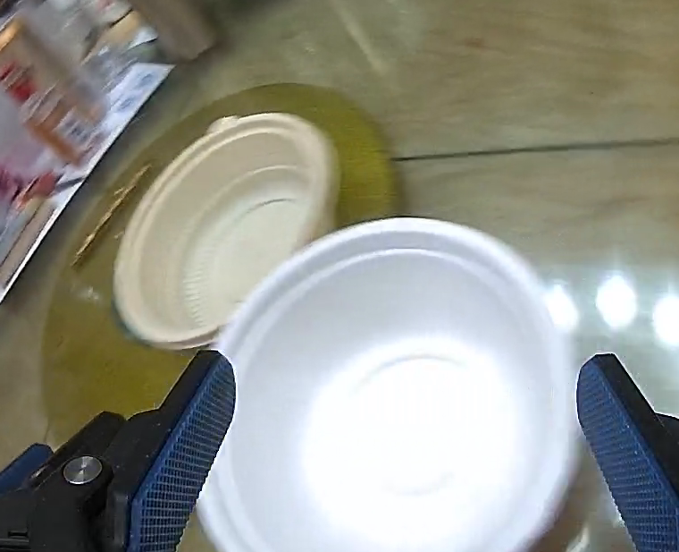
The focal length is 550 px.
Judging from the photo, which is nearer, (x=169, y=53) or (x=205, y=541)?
(x=205, y=541)

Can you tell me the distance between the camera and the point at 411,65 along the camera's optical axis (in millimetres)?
391

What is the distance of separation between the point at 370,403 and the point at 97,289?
0.909 ft

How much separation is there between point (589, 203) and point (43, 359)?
0.430 meters

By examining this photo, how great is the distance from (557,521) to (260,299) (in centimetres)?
16.1

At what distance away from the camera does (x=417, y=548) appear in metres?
0.187

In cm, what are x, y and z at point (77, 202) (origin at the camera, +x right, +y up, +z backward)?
(-28.0, 7.1, -53.5)

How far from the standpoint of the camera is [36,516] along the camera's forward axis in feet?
0.229

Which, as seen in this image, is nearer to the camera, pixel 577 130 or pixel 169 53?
pixel 577 130

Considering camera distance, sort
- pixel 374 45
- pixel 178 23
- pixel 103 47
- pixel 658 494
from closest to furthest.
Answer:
pixel 658 494
pixel 374 45
pixel 178 23
pixel 103 47

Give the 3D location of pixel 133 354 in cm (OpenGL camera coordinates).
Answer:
(-14.3, -5.6, -36.1)

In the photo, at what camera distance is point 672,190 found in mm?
248

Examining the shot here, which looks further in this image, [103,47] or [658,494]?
[103,47]

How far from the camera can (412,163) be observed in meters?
0.345

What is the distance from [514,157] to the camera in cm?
30.9

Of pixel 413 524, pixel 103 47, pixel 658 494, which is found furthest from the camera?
pixel 103 47

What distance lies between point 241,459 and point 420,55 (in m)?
0.315

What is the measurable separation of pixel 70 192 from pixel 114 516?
529mm

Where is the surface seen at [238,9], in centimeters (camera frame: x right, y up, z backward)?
(-12.5, 30.7, -58.5)

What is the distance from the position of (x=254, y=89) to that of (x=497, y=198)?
0.244m

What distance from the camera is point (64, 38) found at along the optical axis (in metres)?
0.520

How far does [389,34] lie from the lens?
0.424 m

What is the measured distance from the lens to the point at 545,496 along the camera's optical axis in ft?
0.467
